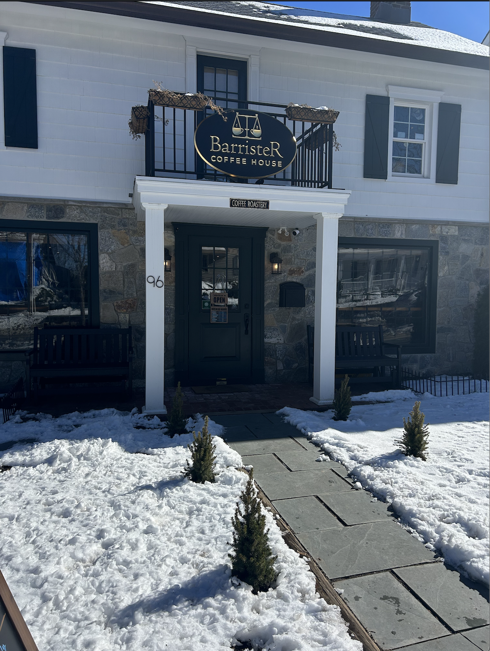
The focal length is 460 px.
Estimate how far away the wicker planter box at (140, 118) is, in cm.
615.6
